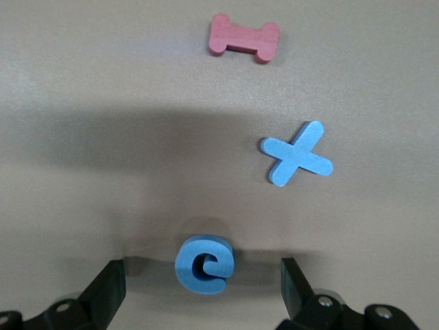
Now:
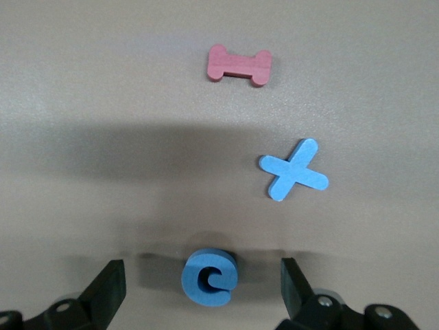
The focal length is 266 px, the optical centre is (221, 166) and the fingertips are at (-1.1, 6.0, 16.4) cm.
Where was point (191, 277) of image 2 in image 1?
[186, 264]
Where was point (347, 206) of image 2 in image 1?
[350, 194]
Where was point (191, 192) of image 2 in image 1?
[188, 177]
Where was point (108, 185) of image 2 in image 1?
[101, 174]
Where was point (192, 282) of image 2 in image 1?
[186, 270]
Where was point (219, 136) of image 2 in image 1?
[219, 116]
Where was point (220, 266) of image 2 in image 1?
[216, 252]
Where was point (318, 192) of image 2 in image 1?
[321, 178]
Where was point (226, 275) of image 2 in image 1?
[222, 262]
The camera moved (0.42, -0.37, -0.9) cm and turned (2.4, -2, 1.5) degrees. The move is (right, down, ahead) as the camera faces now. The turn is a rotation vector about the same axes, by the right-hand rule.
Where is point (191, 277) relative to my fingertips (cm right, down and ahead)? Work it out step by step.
In image 1: (186, 264)
Lens distortion: small
Without the rotation = (186, 264) rotated by (-2.4, 2, -1.5) degrees = (198, 277)
Disparity in x = 198 − 191 = 7 px, too small to triangulate
Depth by eye ≈ 14.6 cm
Right of the camera = (x − centre x) × depth ÷ focal length = (191 − 221) × 14.6 ÷ 266 = -1.6 cm
Down from the camera = (y − centre y) × depth ÷ focal length = (277 − 166) × 14.6 ÷ 266 = 6.1 cm
From the fingertips = (right, down, depth) − fingertips = (-1.6, 6.1, 14.6) − (-1.1, 6.0, 16.4) = (-0.5, 0.1, -1.8) cm
Between the fingers? yes
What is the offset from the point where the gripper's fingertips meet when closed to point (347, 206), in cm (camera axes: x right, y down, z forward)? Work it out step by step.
In image 1: (350, 194)
Lens distortion: small
Without the rotation = (350, 194) rotated by (-2.4, 2, -1.5) degrees = (363, 202)
Disparity in x = 363 − 347 = 16 px
Pixels from centre = 363 − 221 = 142 px
Depth = (focal length × move right − pixels from centre × move ahead) ÷ disparity = (266 × 0.42 − 142 × (-0.9)) ÷ 16 = (111.72 − (-127.8)) ÷ 16 = 239.52 ÷ 16 = 15.0 cm
Right of the camera = (x − centre x) × depth ÷ focal length = (347 − 221) × 15.0 ÷ 266 = 7.1 cm
Down from the camera = (y − centre y) × depth ÷ focal length = (206 − 166) × 15.0 ÷ 266 = 2.3 cm
From the fingertips = (right, down, depth) − fingertips = (7.1, 2.3, 15.0) − (-1.1, 6.0, 16.4) = (8.2, -3.7, -1.4) cm
Between the fingers? no
